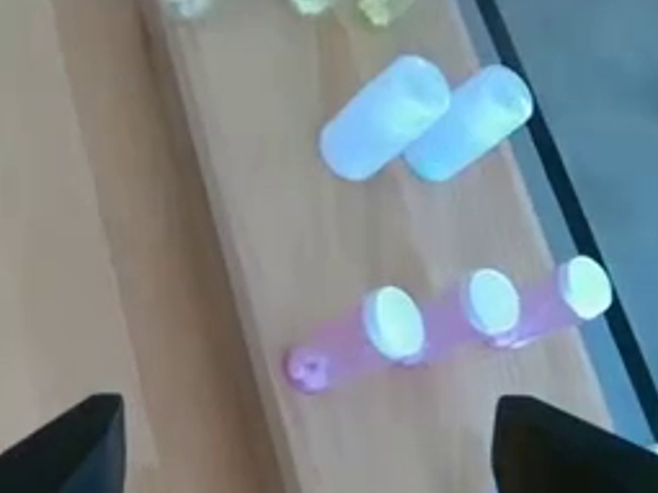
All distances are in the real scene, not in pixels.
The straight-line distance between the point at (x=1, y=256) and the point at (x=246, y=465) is 6 inches.
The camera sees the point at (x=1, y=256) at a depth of 14 inches.
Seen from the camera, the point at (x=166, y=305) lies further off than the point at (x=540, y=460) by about 12 inches.
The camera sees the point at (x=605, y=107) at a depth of 89 inches.
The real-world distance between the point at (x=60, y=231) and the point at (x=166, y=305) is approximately 2 inches.
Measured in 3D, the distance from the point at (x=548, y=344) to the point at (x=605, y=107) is 76 inches.
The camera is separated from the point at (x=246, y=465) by 15 inches.
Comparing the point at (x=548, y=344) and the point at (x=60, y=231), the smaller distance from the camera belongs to the point at (x=60, y=231).
